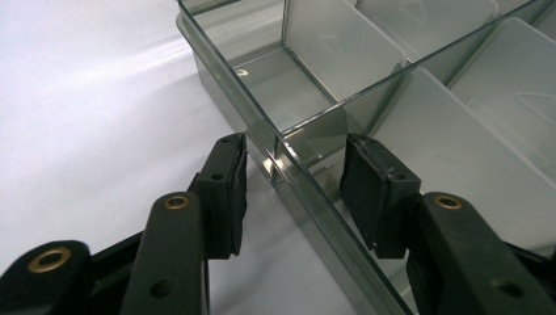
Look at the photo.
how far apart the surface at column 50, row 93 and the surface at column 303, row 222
It's about 12.3 centimeters.
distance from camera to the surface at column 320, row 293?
Maybe 9.4 centimeters.
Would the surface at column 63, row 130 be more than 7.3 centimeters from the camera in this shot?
Yep
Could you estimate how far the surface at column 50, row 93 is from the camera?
12.4 centimeters or so.
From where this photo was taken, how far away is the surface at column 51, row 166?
The camera is 10.9 centimeters from the surface at column 51, row 166.
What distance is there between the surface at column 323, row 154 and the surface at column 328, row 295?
4.8 centimeters or so.
